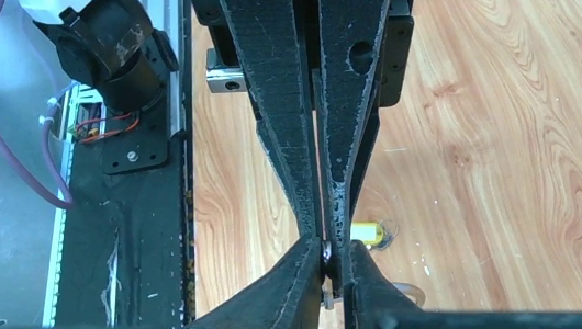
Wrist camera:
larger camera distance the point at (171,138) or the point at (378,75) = the point at (171,138)
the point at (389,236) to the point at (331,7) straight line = 33.4 centimetres
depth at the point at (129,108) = 54.1 centimetres
